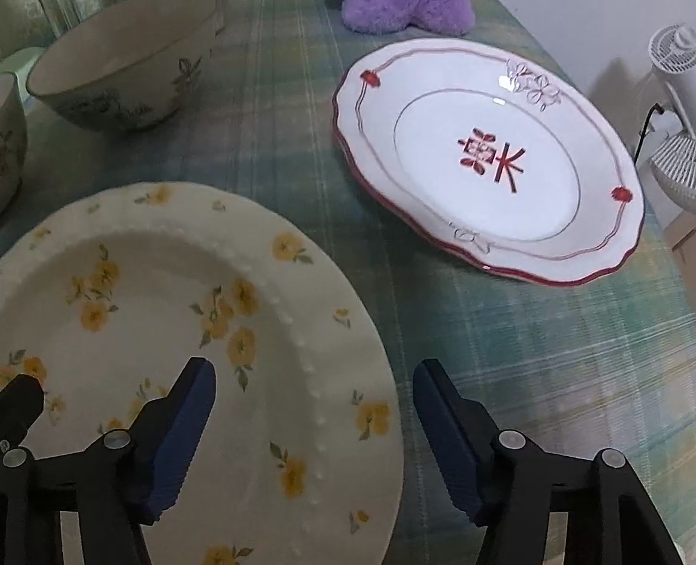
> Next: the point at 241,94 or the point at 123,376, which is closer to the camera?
the point at 123,376
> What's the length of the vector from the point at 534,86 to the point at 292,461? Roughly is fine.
10 inches
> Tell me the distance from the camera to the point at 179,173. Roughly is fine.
7 inches
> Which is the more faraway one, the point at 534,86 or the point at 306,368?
the point at 534,86
